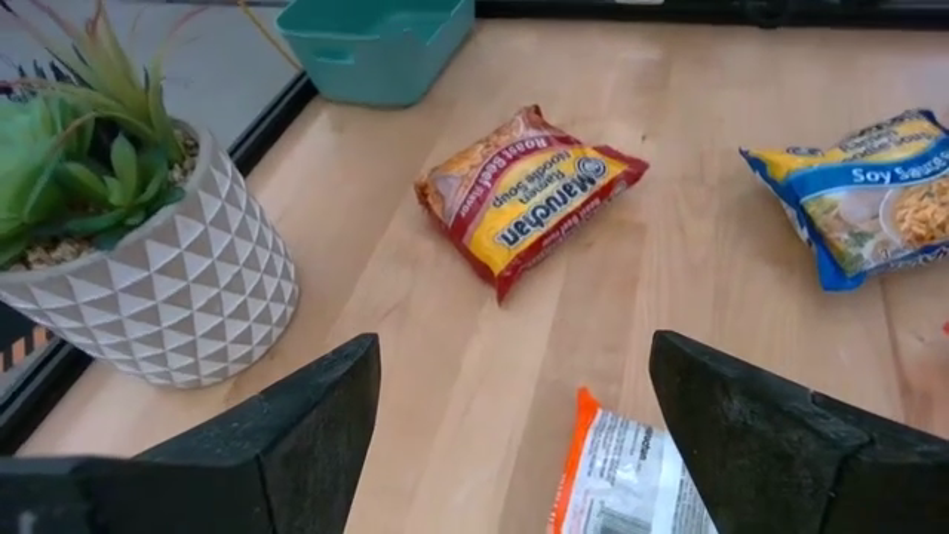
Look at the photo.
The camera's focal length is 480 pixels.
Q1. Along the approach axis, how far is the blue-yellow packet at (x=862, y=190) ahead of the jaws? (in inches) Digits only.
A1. 7.3

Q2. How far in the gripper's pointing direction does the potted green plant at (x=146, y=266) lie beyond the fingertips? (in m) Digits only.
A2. 0.114

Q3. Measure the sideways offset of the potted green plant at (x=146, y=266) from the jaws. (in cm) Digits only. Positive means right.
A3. -16.6

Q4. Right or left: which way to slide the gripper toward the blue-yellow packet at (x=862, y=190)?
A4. right

